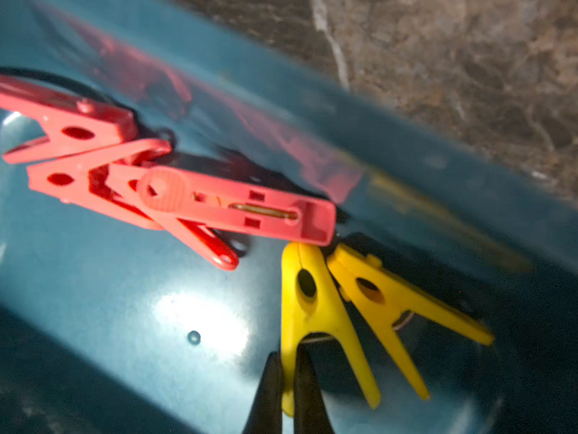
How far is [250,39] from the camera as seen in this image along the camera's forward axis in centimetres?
9.2

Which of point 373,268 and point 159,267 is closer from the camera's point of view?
point 373,268

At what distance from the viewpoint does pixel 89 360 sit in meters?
0.109

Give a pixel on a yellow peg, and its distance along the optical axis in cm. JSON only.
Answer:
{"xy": [311, 300], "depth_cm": 8.6}

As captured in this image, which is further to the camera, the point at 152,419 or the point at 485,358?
the point at 152,419

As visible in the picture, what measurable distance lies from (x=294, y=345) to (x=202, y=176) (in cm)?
6.2

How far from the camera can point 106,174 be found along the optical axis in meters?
0.092

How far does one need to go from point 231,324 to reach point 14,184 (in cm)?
11.3

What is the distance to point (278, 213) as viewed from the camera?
0.082 m

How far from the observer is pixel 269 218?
0.081 metres

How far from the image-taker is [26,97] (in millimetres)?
82

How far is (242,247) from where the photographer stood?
0.095m

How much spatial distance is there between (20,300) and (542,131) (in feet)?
0.729

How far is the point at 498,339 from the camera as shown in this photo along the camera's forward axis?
0.085 m

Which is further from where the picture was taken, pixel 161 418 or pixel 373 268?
pixel 161 418

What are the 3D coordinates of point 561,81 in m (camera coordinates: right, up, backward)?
(0.088, 0.041, -0.082)

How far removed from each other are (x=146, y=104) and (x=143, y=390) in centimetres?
11.5

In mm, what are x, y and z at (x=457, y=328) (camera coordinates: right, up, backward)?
(55, -34, -80)
